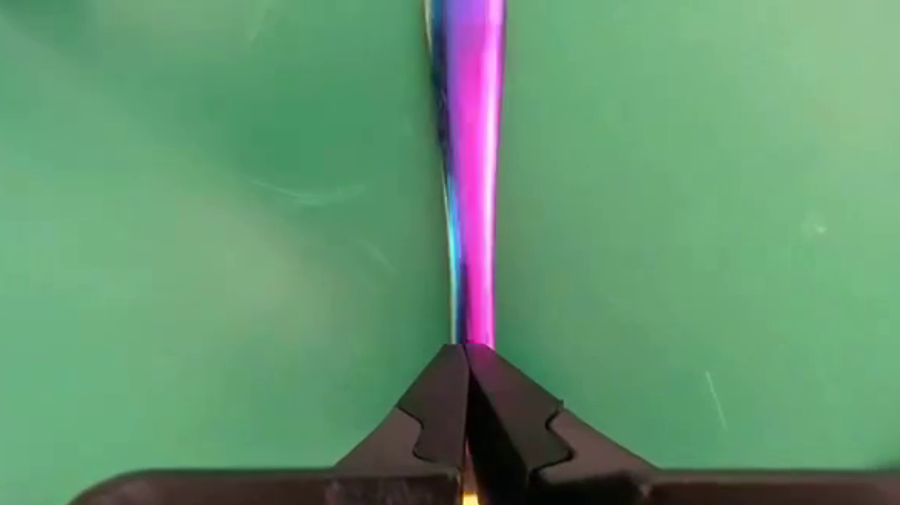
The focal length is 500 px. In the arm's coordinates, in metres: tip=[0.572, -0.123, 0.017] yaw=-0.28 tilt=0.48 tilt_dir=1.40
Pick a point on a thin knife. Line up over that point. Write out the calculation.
Thin knife: pixel (472, 184)
Going straight down, the gripper lands at: (472, 367)
Offset right in the image ≈ 0.000 m
Offset up in the image ≈ 0.041 m
Image right, in the arm's axes = (cos(yaw), sin(yaw)) = (cos(-0.28), sin(-0.28)) = (0.961, -0.276)
Image up, in the arm's axes = (-sin(yaw), cos(yaw)) = (0.276, 0.961)
Move = offset right · image right + offset up · image up = 0.000 · (0.961, -0.276) + 0.041 · (0.276, 0.961) = (0.011, 0.039) m
Target = tip + move = (0.572, -0.123) + (0.011, 0.039) = (0.583, -0.084) m
Length of the move = √(0.011² + 0.039²) = 0.041 m
Lined up before the move (within 0.02 m)? 0.041 ≥ 0.02, so no
